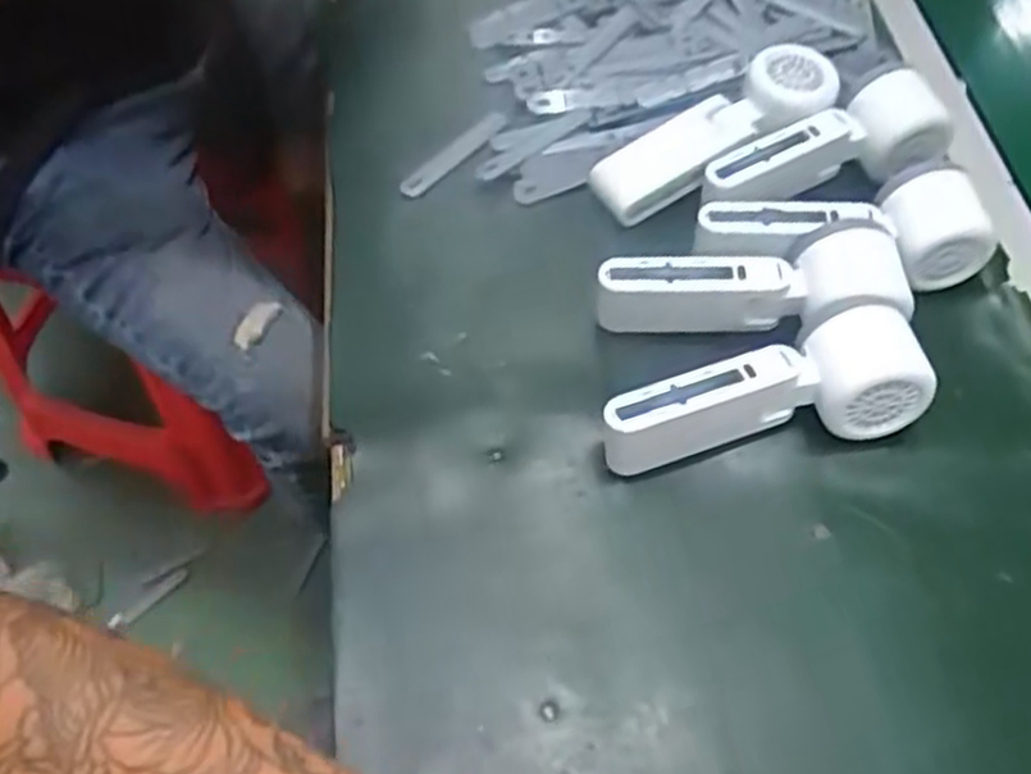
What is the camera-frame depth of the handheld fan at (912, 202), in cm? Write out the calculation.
Edges: (693, 252), (980, 199)
Real size across the line of sight ~ 16.7 cm
Size in the image = sqrt((980 - 693)**2 + (252 - 199)**2) = 292 px
Focal length ~ 890 px
Distance from the camera = focal length * real size / size in the image = 890 * 16.7 / 292 = 50.9 cm
